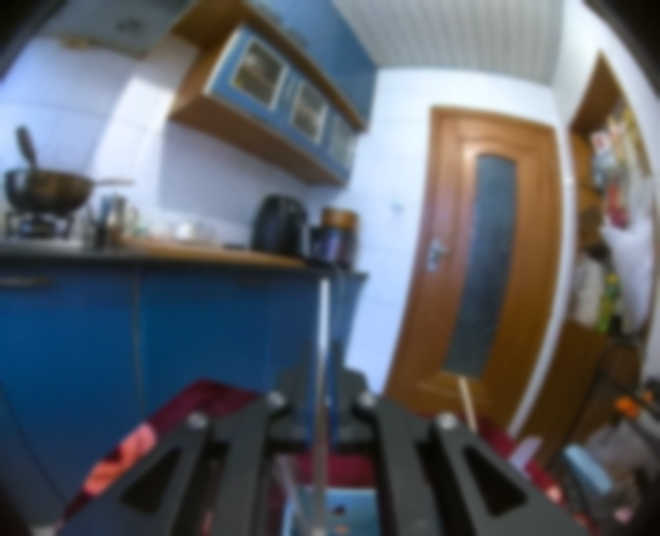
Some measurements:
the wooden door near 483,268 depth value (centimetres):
118.8
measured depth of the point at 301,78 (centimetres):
92.7
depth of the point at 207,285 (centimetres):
59.9
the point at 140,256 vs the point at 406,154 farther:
point at 406,154
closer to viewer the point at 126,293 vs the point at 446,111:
point at 126,293
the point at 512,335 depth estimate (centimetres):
108.9
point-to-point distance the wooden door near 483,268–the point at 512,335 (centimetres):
40.7
